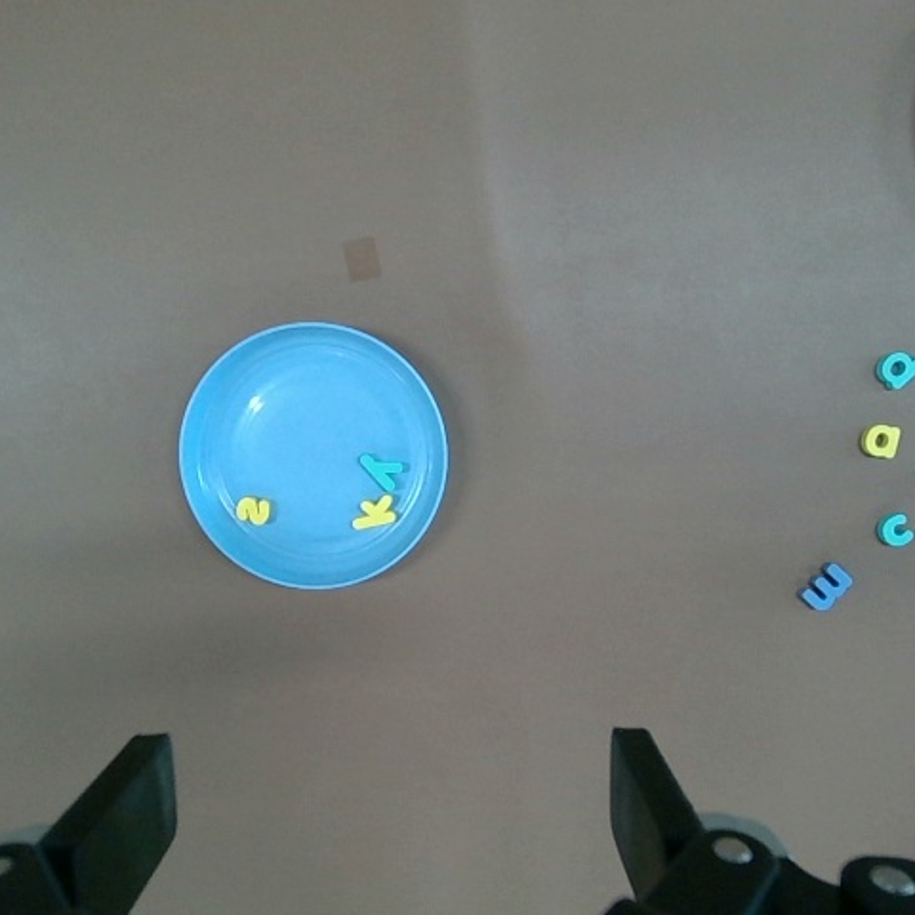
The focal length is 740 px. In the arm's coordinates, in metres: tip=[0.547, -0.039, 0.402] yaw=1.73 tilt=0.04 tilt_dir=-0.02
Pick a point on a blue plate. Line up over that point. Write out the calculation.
Blue plate: pixel (237, 410)
Where the gripper would land: (432, 481)
Gap right in the picture ≈ -0.147 m
Gap up in the picture ≈ 0.056 m
Picture right, in the arm's axes = (cos(yaw), sin(yaw)) = (cos(1.73), sin(1.73)) = (-0.159, 0.987)
Picture up, in the arm's axes = (-sin(yaw), cos(yaw)) = (-0.987, -0.159)
Move = gap right × picture right + gap up × picture up = -0.147 × (-0.159, 0.987) + 0.056 × (-0.987, -0.159) = (-0.032, -0.154) m
Goal = tip + move = (0.547, -0.039) + (-0.032, -0.154) = (0.515, -0.193) m
Distance to move = √((-0.032)² + (-0.154)²) = 0.157 m
Already lined up (within 0.02 m)? 0.157 ≥ 0.02, so no
